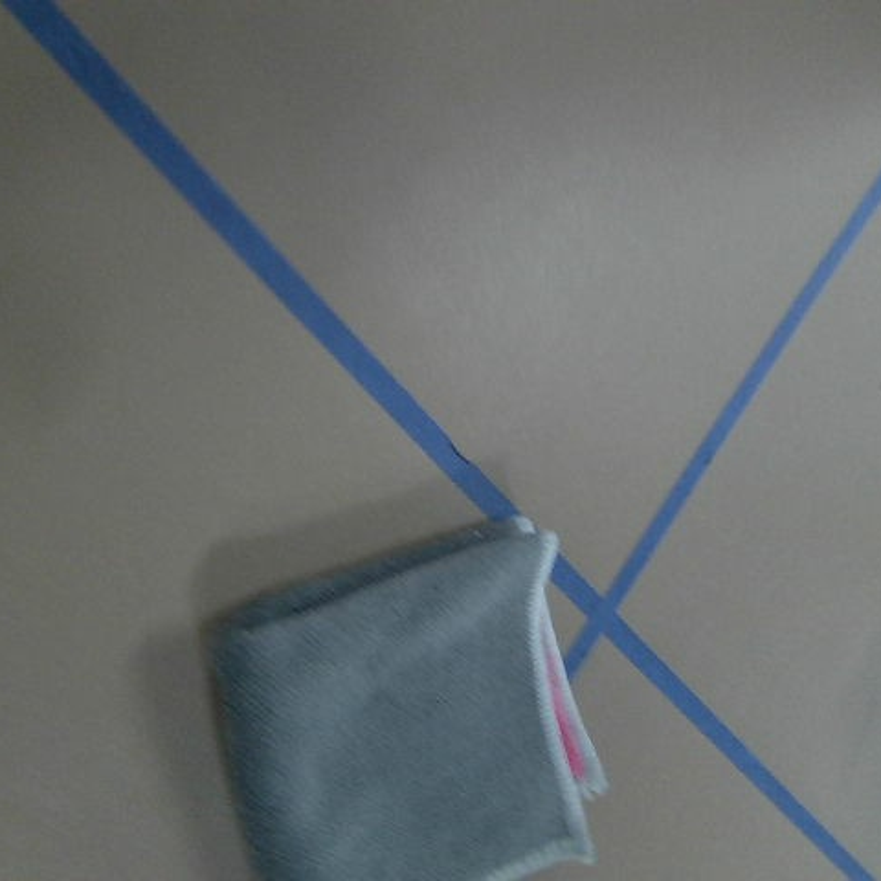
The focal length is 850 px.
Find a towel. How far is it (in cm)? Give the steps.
Location: (408, 744)
Endpoints: (228, 755), (568, 688)
Span in pixels = √((568 − 228)² + (755 − 688)²) = 347 px
Physical span ≈ 12.9 cm
Distance from the camera = focal length × physical span / span in pixels = 850 × 12.9 / 347 = 31.6 cm
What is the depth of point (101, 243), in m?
0.262
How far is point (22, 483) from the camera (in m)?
0.253
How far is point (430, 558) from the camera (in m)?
0.310
